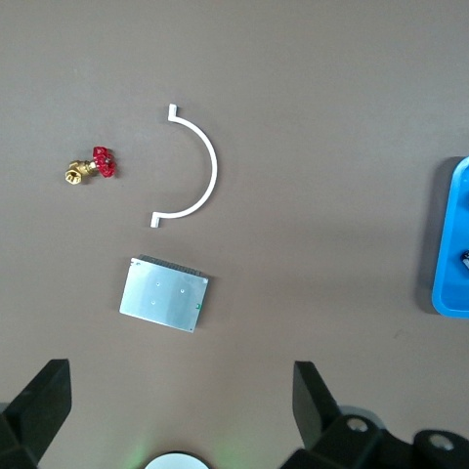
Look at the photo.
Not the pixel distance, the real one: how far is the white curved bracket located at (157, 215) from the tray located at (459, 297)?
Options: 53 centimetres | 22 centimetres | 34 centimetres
53 centimetres
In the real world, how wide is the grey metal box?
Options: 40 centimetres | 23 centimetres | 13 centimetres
13 centimetres
